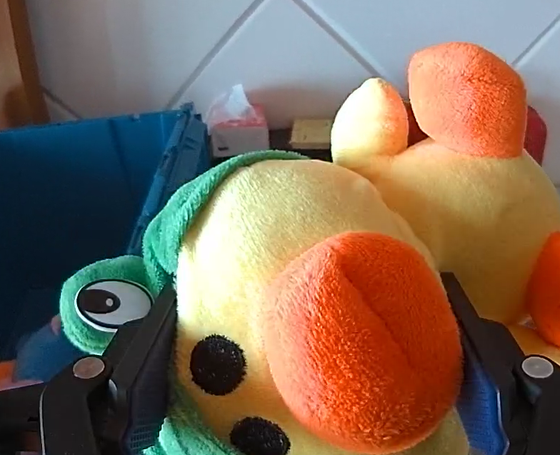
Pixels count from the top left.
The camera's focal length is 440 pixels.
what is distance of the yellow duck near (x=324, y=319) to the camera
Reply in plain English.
The distance from the camera to the yellow duck near (x=324, y=319) is 7.9 cm.
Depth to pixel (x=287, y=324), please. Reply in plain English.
The distance from the camera to pixel (x=287, y=324) is 8.1 cm.
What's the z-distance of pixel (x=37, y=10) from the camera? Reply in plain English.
The camera is separated from pixel (x=37, y=10) by 61.3 cm.
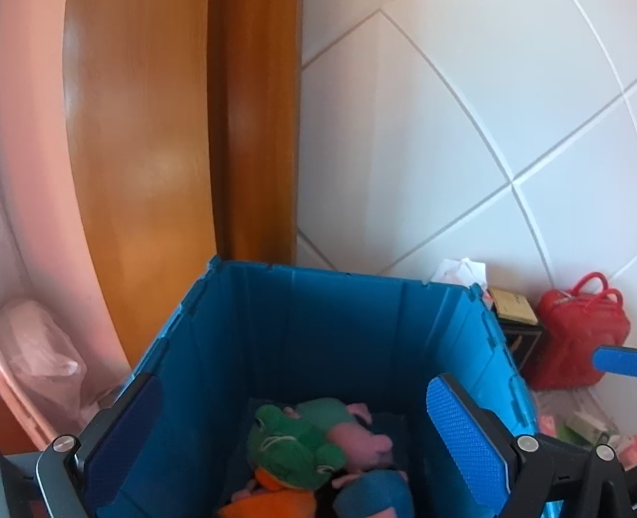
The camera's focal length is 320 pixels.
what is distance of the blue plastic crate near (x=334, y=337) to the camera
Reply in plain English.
The distance from the camera to the blue plastic crate near (x=334, y=337) is 49.6 cm.
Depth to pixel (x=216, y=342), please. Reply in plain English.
The distance from the camera to pixel (x=216, y=342) is 41.2 cm.
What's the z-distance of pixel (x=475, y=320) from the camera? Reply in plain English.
The camera is separated from pixel (x=475, y=320) by 39.6 cm.
